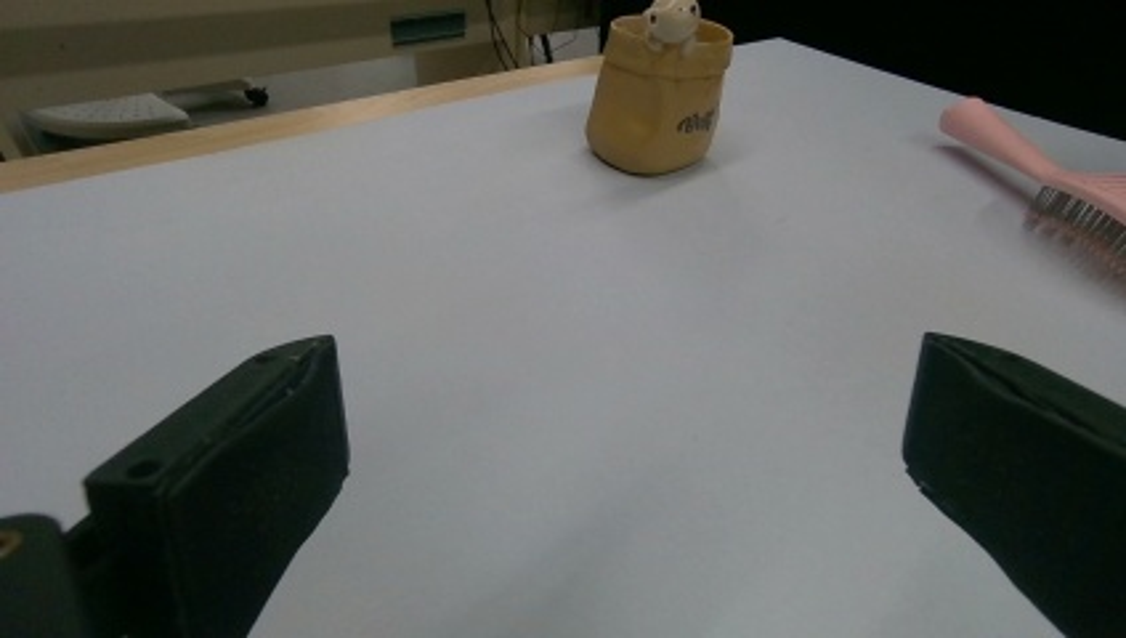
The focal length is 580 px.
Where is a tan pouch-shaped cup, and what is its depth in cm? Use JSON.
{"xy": [659, 89], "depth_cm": 32.5}
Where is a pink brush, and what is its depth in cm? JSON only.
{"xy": [1082, 200], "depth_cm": 33.3}
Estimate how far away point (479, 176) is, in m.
0.35
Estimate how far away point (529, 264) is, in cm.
28.0
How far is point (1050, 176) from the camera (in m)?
0.35
